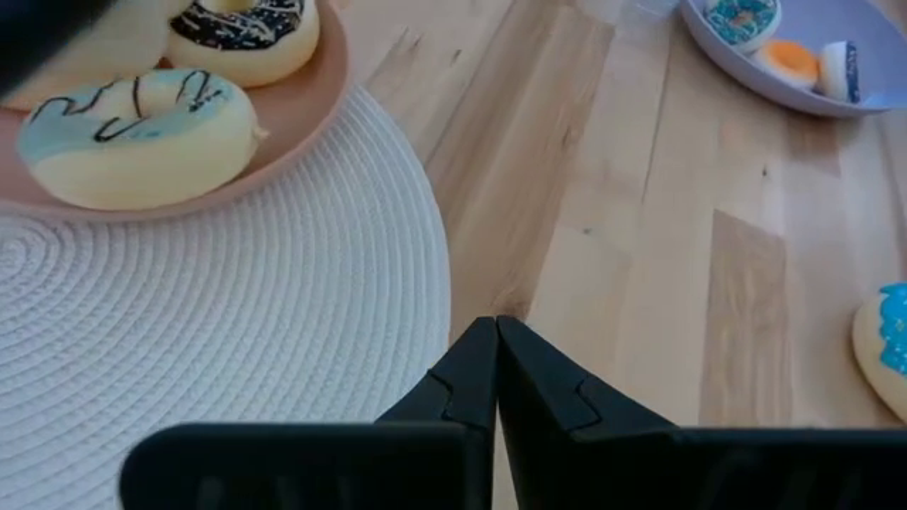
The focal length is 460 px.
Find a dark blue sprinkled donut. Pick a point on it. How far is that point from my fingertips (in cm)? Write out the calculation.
Where the fingertips would meet: at (499, 341), depth ≈ 11.0 cm
Dark blue sprinkled donut: at (252, 29), depth ≈ 21.8 cm
Forward = object depth - fingertip depth = 21.8 - 11.0 = 10.8 cm
Right of the fingertips ≈ -10.8 cm
Down from the fingertips ≈ -13.0 cm
Total distance = √(forward² + right² + down²) = √(10.8² + (-10.8)² + (-13.0)²) = 20.1 cm
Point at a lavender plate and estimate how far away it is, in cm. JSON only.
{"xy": [819, 21], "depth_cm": 39.0}
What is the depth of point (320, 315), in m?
0.19
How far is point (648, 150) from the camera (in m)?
0.28
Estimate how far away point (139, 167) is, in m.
0.16
